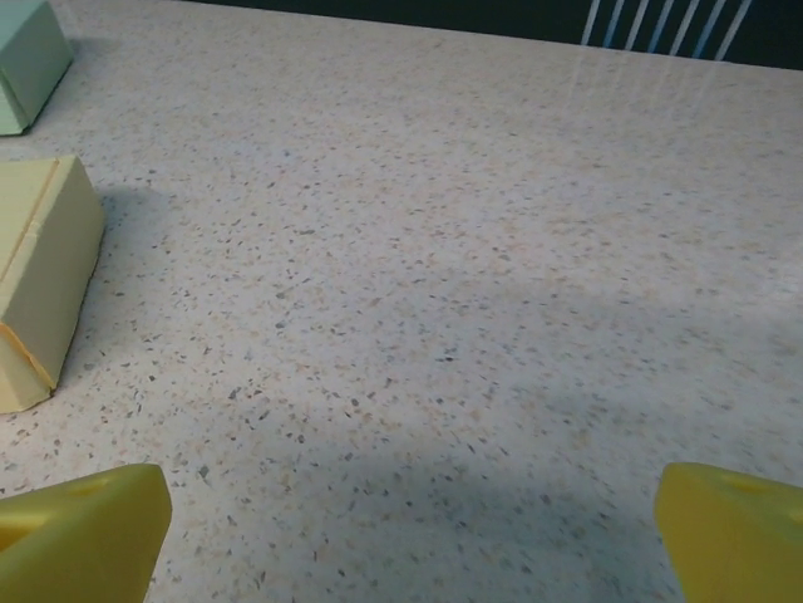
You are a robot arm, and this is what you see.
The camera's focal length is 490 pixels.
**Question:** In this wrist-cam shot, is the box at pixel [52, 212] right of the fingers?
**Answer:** no

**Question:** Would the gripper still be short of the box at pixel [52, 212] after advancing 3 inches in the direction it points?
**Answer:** yes

